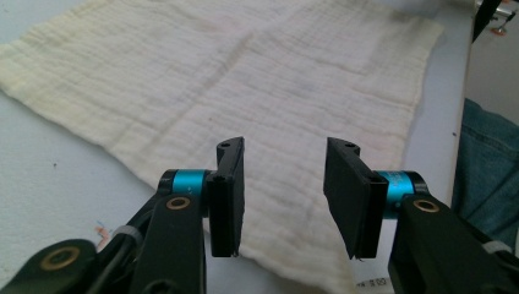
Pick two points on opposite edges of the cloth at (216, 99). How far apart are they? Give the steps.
Physical span ≈ 30.2 cm
Edge pixels: (28, 33), (399, 163)
Span in pixels = √((399 − 28)² + (163 − 33)²) = 393 px
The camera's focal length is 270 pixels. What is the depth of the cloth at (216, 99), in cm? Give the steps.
Depth = focal length × physical span ÷ span in pixels = 270 × 30.2 ÷ 393 = 20.7 cm
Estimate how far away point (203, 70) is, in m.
0.206
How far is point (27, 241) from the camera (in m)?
0.123
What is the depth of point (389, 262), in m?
0.075
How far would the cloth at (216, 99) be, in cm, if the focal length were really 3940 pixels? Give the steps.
Depth = focal length × physical span ÷ span in pixels = 3940 × 30.2 ÷ 393 = 302.8 cm
